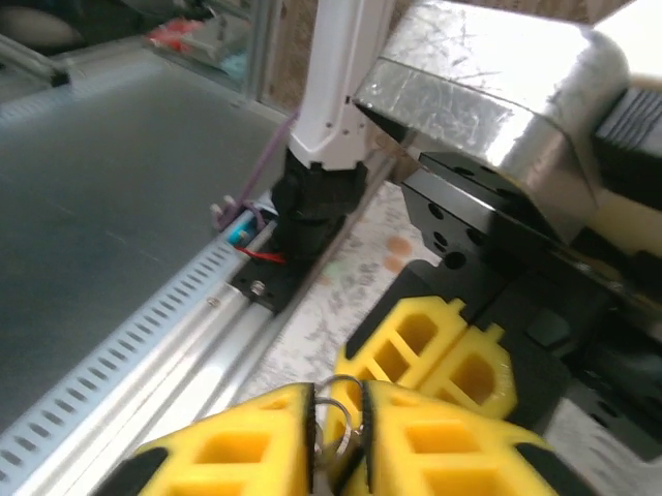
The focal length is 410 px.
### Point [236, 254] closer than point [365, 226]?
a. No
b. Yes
b

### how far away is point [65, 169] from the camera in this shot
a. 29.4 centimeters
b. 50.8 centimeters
b

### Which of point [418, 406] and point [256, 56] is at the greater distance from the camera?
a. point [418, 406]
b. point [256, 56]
b

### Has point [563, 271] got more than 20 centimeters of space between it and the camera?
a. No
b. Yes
a

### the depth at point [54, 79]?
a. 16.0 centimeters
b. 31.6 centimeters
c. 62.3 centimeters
c

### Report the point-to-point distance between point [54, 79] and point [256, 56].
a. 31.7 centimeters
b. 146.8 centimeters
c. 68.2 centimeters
a

